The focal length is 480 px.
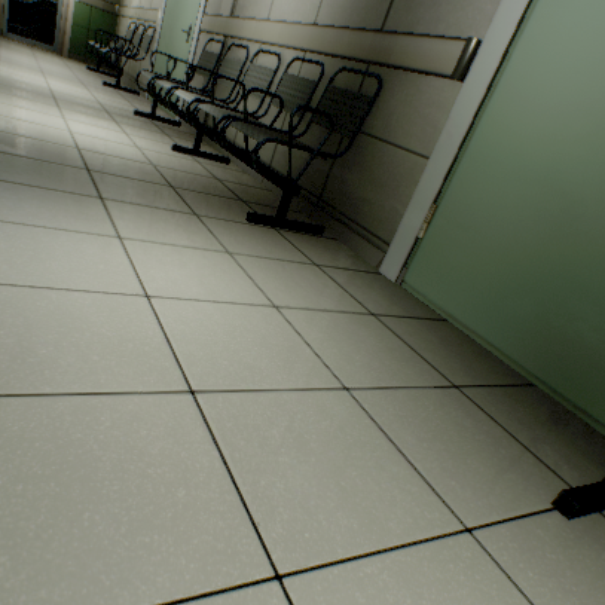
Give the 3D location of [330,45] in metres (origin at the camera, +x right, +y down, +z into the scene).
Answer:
(0.17, -1.72, 3.30)

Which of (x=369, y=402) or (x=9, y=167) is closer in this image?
(x=369, y=402)

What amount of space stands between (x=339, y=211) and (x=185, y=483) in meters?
2.48

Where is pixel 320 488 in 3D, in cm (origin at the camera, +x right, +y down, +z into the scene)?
(3, 41, 103)

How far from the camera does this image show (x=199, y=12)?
5.45 m

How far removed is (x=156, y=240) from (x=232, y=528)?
1.44m

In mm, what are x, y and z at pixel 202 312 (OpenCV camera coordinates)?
(-340, 38, 1565)

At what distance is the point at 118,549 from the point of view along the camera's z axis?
2.40ft

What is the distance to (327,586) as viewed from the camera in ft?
2.69

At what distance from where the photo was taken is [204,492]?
899 millimetres

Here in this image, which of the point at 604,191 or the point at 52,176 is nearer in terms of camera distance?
the point at 604,191

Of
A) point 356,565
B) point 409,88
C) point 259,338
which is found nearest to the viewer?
point 356,565

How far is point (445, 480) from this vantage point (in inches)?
48.1

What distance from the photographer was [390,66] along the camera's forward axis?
111 inches

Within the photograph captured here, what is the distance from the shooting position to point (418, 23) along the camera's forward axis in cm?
273

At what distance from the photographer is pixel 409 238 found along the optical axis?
2604mm

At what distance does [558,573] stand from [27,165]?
2657mm

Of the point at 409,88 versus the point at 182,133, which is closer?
the point at 409,88

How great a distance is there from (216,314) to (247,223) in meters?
1.25

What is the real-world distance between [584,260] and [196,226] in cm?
167

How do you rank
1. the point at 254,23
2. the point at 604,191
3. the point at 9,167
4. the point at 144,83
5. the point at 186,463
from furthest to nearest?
the point at 144,83 → the point at 254,23 → the point at 9,167 → the point at 604,191 → the point at 186,463

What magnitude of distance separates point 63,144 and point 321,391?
8.42ft

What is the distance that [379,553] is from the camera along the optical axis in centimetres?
93
